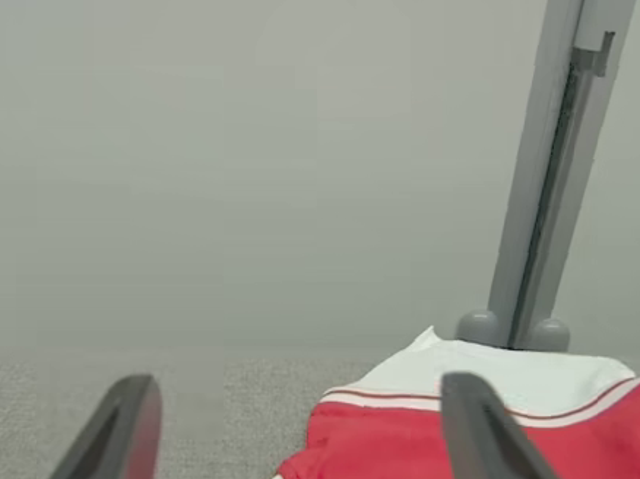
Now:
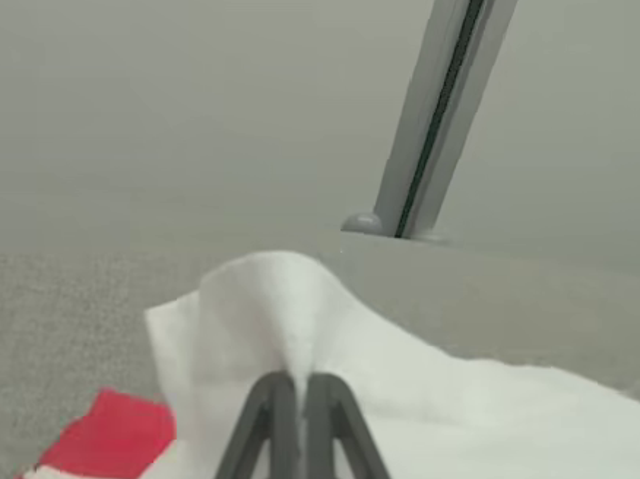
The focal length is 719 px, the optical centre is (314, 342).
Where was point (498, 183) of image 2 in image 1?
[611, 267]
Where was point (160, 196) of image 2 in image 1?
[282, 319]
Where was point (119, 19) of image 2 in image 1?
[235, 168]
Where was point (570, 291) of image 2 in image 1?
out of view
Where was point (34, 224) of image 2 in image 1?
[209, 393]
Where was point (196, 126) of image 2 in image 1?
[311, 252]
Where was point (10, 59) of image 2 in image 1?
[141, 215]
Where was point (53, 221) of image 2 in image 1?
[224, 388]
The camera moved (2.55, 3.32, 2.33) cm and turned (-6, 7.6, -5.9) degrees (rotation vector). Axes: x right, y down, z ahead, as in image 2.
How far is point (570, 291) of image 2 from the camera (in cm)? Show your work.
In image 1: out of view, so can't triangulate
Depth ≈ 36.2 cm
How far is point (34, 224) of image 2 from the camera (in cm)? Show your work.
In image 1: (209, 393)
Lens distortion: small
Without the rotation = (209, 393) rotated by (6, -7.6, 5.9) degrees = (108, 302)
Parallax in y = 302 − 224 = 78 px
Pixels from centre = 302 − 342 = -40 px
Depth = (focal length × move down − pixels from centre × move ahead) ÷ parallax = (719 × 3.32 − (-40) × 2.33) ÷ 78 = (2387.08 − (-93.2)) ÷ 78 = 2480.28 ÷ 78 = 31.8 cm
